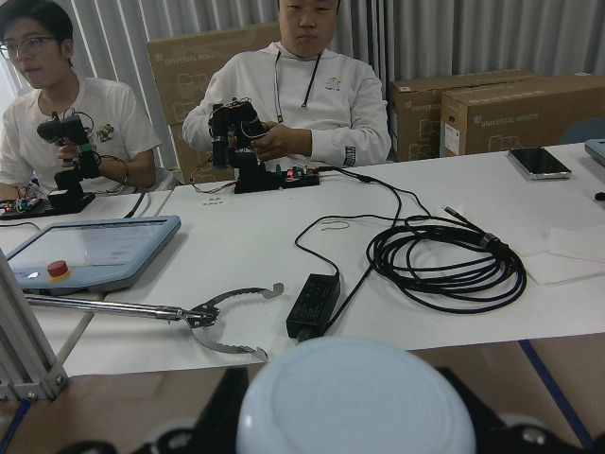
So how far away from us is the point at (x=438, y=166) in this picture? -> ~1017 millimeters
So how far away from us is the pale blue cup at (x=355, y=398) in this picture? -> ~116 millimeters
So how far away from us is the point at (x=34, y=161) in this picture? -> ~1354 millimeters
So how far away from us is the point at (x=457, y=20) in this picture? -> ~2928 millimeters
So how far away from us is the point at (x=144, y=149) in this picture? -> ~1390 millimeters
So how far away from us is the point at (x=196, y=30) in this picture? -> ~2938 millimeters
